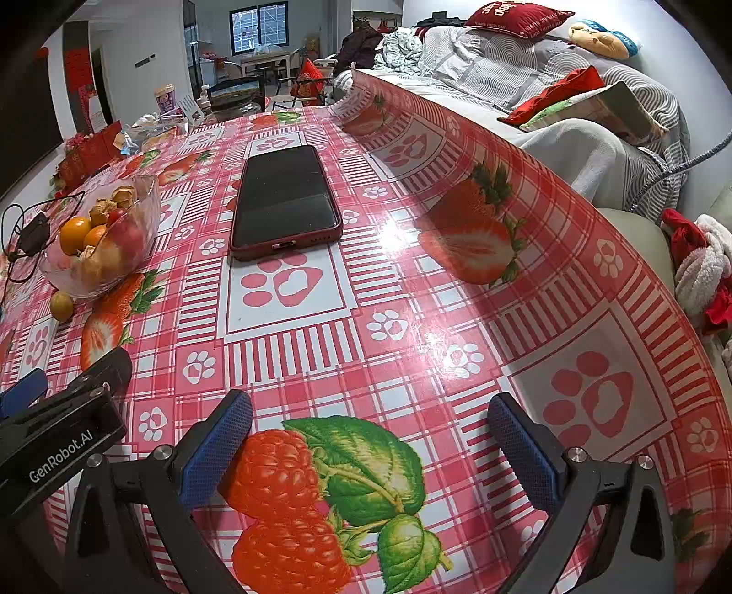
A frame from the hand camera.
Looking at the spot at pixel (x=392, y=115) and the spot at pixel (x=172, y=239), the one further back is the spot at pixel (x=392, y=115).
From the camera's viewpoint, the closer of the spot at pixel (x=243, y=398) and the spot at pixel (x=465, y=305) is the spot at pixel (x=243, y=398).
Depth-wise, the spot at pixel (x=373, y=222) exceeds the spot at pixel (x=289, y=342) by 0.054 m.
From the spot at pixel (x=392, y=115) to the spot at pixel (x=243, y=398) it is 0.310 m.
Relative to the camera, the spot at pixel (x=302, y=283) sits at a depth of 0.151 m.
